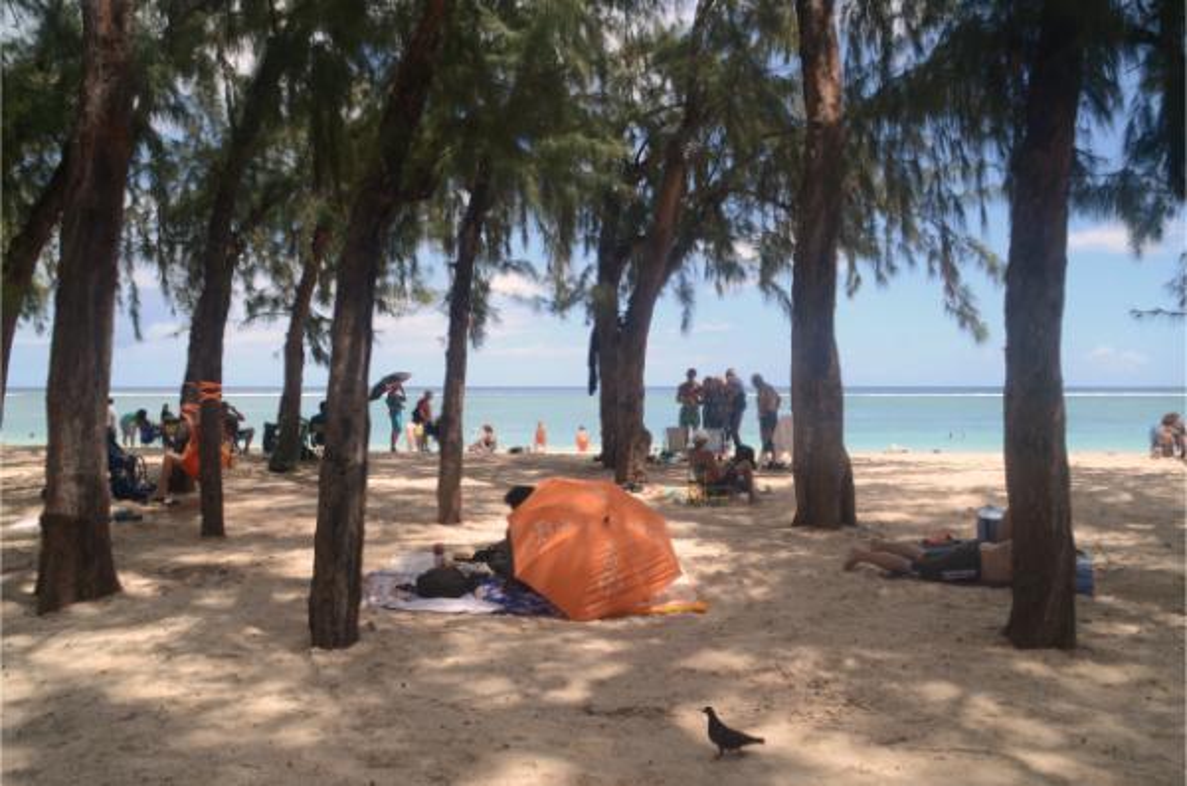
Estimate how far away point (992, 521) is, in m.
7.320
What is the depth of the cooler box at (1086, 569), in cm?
651.6
